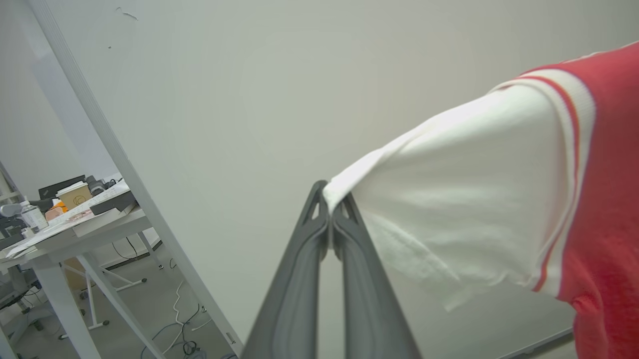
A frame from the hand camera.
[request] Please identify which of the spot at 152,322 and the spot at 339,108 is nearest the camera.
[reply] spot at 339,108
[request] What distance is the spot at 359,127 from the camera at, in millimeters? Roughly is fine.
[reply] 395
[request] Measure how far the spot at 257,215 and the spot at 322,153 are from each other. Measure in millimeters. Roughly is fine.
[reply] 156
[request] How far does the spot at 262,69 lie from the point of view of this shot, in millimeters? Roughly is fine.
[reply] 359
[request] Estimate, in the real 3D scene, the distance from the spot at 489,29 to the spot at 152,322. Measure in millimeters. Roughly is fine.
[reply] 1842
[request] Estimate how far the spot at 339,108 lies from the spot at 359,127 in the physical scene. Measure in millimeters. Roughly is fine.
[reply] 45
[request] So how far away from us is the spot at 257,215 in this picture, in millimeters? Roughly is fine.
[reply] 422
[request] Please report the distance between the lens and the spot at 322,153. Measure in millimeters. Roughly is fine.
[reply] 401
